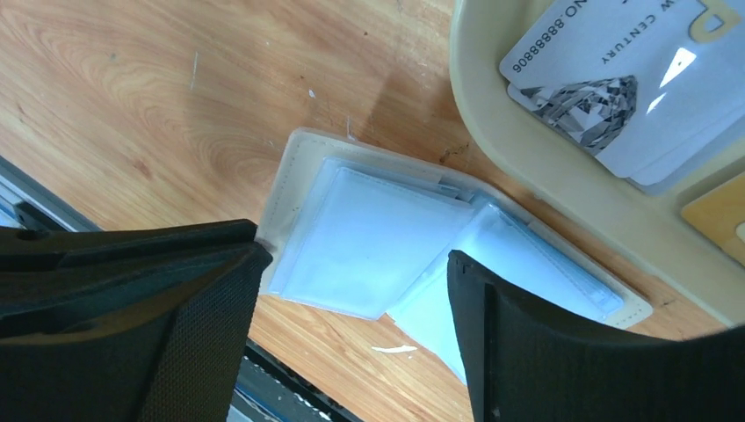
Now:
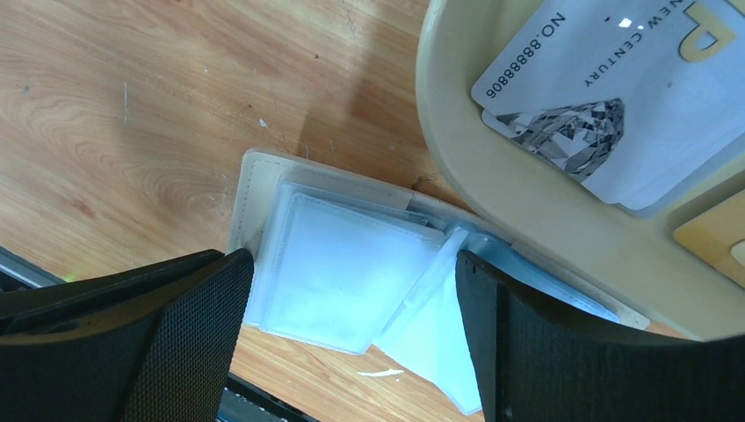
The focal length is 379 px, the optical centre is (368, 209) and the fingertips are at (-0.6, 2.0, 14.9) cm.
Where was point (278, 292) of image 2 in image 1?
[306, 262]
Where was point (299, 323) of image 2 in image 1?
[321, 292]
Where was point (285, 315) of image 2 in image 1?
[309, 284]
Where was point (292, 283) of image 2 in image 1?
[321, 253]
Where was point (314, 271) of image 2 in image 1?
[344, 241]
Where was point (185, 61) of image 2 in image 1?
[251, 35]
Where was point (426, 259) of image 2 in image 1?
[447, 230]
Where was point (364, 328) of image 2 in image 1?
[383, 294]
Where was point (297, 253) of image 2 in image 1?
[330, 225]
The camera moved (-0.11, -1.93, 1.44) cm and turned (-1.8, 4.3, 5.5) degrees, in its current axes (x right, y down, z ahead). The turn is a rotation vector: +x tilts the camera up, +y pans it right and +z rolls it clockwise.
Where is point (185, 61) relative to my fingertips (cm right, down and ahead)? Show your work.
Same point in image 1: (251, 35)
Lens distortion: small
Corrected for the turn = (251, 35) rotated by (1.8, -4.3, -5.5) degrees = (199, 29)
Disparity in y = 29 - 61 = -32 px
Pixels from centre = 29 - 209 = -180 px
Depth = (focal length × move down - pixels from centre × move ahead) / disparity = (379 × (-1.93) - (-180) × 1.44) / (-32) = (-731.47 - (-259.2)) / (-32) = -472.27 / (-32) = 14.8 cm
Right of the camera = (x - centre x) × depth / focal length = (185 - 368) × 14.8 / 379 = -7.1 cm
Down from the camera = (y - centre y) × depth / focal length = (61 - 209) × 14.8 / 379 = -5.8 cm
Offset = (right, down, depth) - fingertips = (-7.1, -5.8, 14.8) - (-0.6, 2.0, 14.9) = (-6.5, -7.8, -0.1) cm
Between the fingers? no
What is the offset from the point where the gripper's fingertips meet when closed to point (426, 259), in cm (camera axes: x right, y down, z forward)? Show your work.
Same point in image 1: (447, 230)
Lens distortion: small
Corrected for the turn = (447, 230) rotated by (1.8, -4.3, -5.5) degrees = (419, 212)
Disparity in y = 212 - 259 = -47 px
Pixels from centre = 212 - 209 = 3 px
Depth = (focal length × move down - pixels from centre × move ahead) / disparity = (379 × (-1.93) - 3 × 1.44) / (-47) = (-731.47 - 4.32) / (-47) = -735.79 / (-47) = 15.7 cm
Right of the camera = (x - centre x) × depth / focal length = (426 - 368) × 15.7 / 379 = 2.4 cm
Down from the camera = (y - centre y) × depth / focal length = (259 - 209) × 15.7 / 379 = 2.1 cm
Offset = (right, down, depth) - fingertips = (2.4, 2.1, 15.7) - (-0.6, 2.0, 14.9) = (3.0, 0.1, 0.8) cm
Between the fingers? maybe
